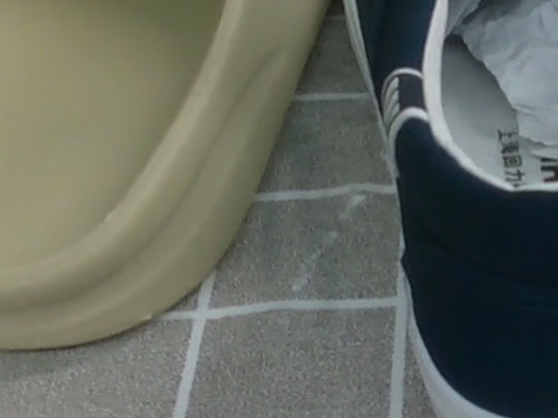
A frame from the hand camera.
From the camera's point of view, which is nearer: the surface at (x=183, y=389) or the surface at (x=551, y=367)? It looks like the surface at (x=551, y=367) is nearer.
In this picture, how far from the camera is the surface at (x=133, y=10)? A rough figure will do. Approximately 0.39 metres.
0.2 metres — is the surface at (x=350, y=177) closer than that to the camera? No
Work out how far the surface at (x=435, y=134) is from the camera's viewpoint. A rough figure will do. About 0.24 metres.
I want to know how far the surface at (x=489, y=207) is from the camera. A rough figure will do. The surface at (x=489, y=207) sits about 0.22 metres away.
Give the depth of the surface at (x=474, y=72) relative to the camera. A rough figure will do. I'd say 0.31 metres.
